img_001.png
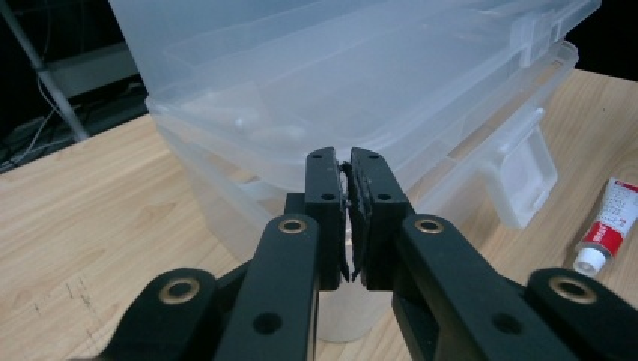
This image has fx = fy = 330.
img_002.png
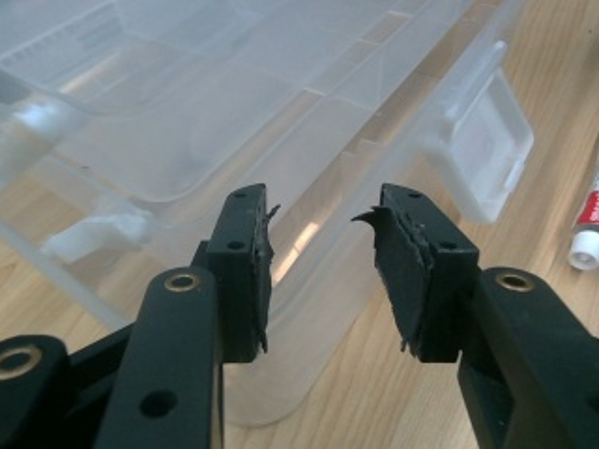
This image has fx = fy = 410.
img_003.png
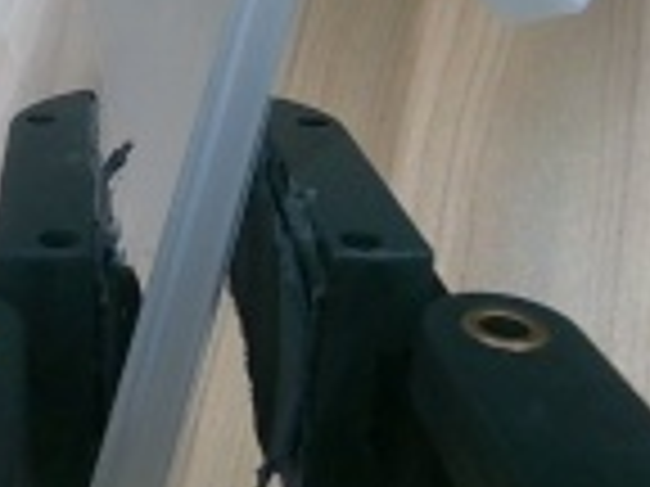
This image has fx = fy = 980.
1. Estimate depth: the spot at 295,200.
The spot at 295,200 is at a depth of 9.0 cm.
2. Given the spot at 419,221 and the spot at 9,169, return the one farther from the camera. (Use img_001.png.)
Of the spot at 419,221 and the spot at 9,169, the one sitting further away is the spot at 9,169.
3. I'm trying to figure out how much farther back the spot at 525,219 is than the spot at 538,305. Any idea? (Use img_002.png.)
The additional distance from the camera to the spot at 525,219, beyond the spot at 538,305, is 17.5 cm.
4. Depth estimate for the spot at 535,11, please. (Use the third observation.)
The distance between the camera and the spot at 535,11 comes out to 14.1 cm.
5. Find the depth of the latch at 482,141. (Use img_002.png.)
The estimated depth of the latch at 482,141 from the camera is 18.2 cm.
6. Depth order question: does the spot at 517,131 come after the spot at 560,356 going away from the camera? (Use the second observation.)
Yep
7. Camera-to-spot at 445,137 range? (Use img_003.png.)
The range from the camera to the spot at 445,137 is 19.1 cm.
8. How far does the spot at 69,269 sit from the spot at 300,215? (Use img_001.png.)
From the spot at 300,215 to the spot at 69,269 it is 26.3 cm.
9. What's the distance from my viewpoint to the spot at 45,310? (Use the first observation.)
The camera is separated from the spot at 45,310 by 22.7 cm.
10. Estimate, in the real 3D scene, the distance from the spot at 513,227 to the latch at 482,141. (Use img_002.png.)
The straight-line distance between the spot at 513,227 and the latch at 482,141 is 8.3 cm.
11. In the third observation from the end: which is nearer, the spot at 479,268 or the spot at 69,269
Between the spot at 69,269 and the spot at 479,268, the nearer to the camera turns out to be the spot at 479,268.
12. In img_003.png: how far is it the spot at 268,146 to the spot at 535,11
The real-world distance between the spot at 268,146 and the spot at 535,11 is approximately 5.7 cm.
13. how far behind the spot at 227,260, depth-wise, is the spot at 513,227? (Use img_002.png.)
The depth of the spot at 513,227 exceeds that of the spot at 227,260 by 16.0 cm.
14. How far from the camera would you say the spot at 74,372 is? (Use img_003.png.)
The camera sees the spot at 74,372 at a depth of 8.1 cm.
